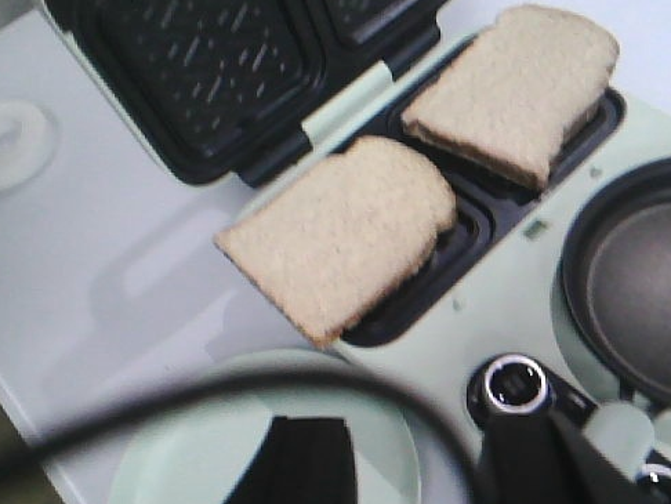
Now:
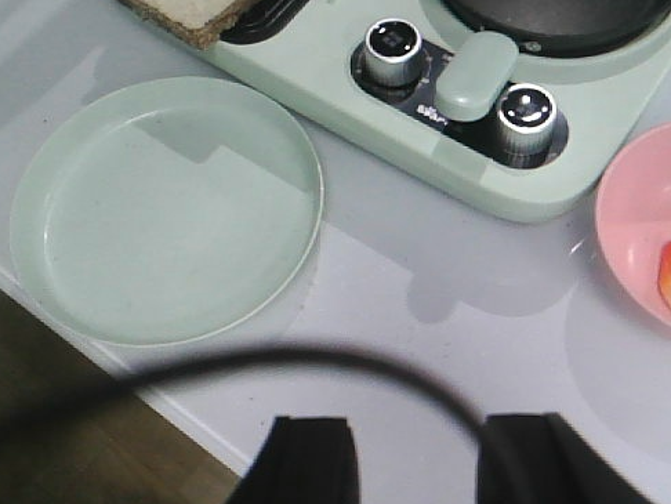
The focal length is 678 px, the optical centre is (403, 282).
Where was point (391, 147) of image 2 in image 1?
hidden
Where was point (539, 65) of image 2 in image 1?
out of view
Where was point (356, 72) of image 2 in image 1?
[472, 401]
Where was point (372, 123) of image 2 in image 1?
hidden
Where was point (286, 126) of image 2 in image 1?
[395, 421]
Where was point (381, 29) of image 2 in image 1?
[504, 370]
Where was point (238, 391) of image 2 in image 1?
out of view
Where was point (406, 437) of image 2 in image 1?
out of view
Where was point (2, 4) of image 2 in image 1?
[152, 227]
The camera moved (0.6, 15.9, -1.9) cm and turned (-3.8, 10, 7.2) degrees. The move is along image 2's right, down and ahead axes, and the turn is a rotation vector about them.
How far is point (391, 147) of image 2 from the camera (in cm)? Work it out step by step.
Match in image 1: hidden, so can't triangulate
Depth ~ 38.7 cm
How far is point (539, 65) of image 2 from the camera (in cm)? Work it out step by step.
Match in image 1: out of view, so can't triangulate
Depth ~ 39.2 cm
